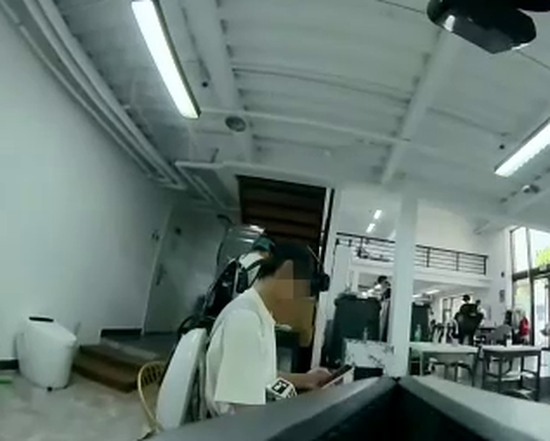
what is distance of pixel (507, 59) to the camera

115.5 centimetres.

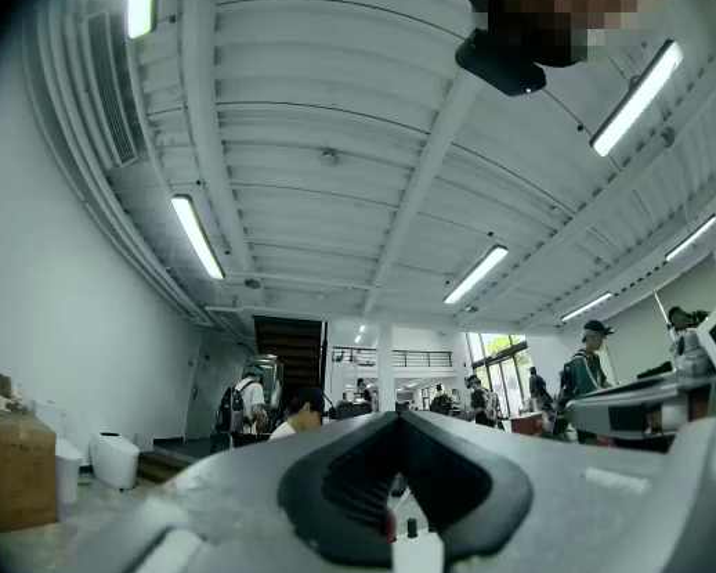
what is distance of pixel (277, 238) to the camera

224.8 centimetres.

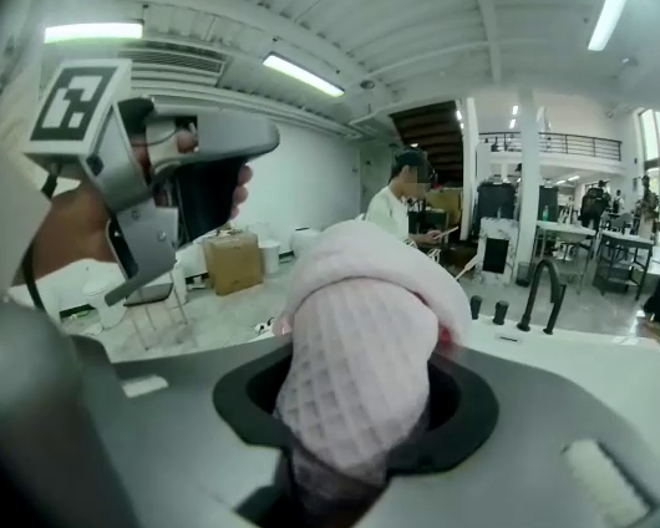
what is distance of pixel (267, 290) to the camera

223.2 centimetres.

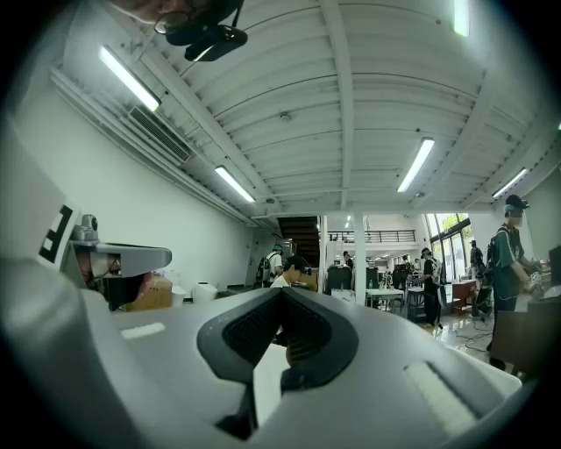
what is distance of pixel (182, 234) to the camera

239.6 centimetres.

